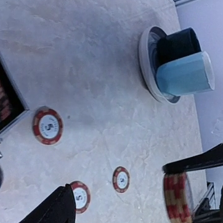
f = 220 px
axial distance tip to the grey-blue cup at x=185, y=72 ... 12.8 inches
lateral move to align with the grey-blue cup at x=185, y=72 ... 3.2 inches right
